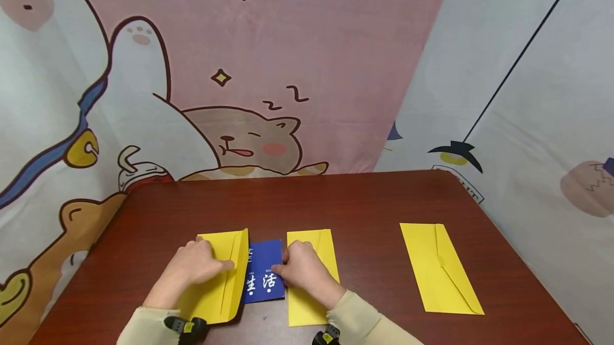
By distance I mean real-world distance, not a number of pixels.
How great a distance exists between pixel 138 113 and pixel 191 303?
47.8 cm

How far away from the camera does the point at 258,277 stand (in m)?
0.519

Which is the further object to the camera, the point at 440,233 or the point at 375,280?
the point at 440,233

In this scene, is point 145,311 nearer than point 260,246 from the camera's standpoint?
Yes

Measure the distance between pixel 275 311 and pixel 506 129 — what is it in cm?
69.2

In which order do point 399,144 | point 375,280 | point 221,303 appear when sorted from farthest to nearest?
point 399,144 > point 375,280 > point 221,303

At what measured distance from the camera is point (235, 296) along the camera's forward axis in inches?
18.26

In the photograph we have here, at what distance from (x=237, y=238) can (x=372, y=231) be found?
1.094 ft

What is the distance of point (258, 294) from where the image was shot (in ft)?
1.604

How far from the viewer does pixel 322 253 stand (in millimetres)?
556

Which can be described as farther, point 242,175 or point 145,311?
point 242,175

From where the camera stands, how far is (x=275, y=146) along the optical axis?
0.660m

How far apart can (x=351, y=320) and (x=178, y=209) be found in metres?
0.536

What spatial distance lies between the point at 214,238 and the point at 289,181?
28.7cm

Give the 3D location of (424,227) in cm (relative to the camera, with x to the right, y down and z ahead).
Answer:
(29.5, 15.5, 61.2)

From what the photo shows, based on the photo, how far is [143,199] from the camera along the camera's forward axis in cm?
69.9

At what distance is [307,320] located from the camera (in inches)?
18.07

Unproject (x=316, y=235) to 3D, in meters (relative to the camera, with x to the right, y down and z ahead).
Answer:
(0.023, 0.171, 0.589)

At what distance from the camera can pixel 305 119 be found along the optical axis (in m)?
0.596

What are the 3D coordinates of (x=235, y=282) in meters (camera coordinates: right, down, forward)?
(-0.147, 0.250, 0.495)

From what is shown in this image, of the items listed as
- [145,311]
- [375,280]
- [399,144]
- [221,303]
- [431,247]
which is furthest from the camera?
[399,144]

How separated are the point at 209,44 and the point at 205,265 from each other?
46.5cm

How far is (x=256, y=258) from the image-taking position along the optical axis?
551mm
